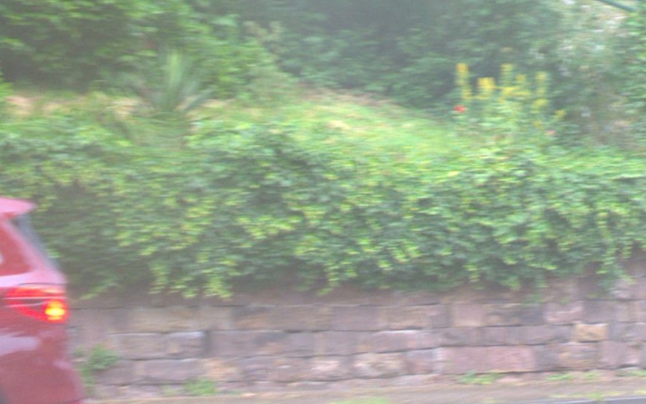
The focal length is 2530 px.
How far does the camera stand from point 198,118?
2283 cm

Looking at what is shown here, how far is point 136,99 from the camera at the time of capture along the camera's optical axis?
25.3 metres

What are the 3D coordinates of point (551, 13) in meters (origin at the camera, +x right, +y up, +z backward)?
(2.45, 2.00, -26.99)

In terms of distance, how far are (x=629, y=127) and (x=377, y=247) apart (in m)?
4.36

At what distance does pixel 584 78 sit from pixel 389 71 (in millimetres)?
2665

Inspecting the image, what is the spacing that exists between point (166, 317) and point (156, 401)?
29.2 inches

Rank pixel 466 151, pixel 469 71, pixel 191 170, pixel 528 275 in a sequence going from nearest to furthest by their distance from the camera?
pixel 191 170, pixel 528 275, pixel 466 151, pixel 469 71

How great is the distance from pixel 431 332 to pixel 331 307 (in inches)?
40.3

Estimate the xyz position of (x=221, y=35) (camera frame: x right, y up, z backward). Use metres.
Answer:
(-1.04, 1.70, -26.23)

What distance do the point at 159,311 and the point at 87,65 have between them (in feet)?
15.4

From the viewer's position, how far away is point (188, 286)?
2155 centimetres

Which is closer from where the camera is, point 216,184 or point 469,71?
point 216,184

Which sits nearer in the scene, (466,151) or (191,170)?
(191,170)

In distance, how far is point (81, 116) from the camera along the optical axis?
69.1ft

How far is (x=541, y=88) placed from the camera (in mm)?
25355

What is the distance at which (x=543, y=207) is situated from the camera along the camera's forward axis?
2289 centimetres

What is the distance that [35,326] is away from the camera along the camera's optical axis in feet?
42.0

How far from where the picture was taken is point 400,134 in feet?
84.0

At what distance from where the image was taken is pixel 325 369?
22.2 metres

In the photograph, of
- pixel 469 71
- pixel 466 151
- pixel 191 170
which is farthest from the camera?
pixel 469 71

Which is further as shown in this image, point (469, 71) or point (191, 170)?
point (469, 71)

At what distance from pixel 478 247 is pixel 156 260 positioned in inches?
123

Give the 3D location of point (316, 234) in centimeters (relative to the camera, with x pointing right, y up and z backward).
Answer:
(-6, -28, -2186)
